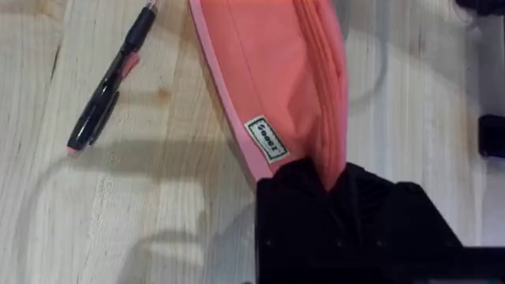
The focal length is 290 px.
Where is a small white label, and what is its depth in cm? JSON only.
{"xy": [260, 129], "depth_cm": 20.6}
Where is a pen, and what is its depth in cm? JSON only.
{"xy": [91, 121], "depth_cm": 21.9}
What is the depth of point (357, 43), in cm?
28.9
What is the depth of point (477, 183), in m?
0.298
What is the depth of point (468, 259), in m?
0.098
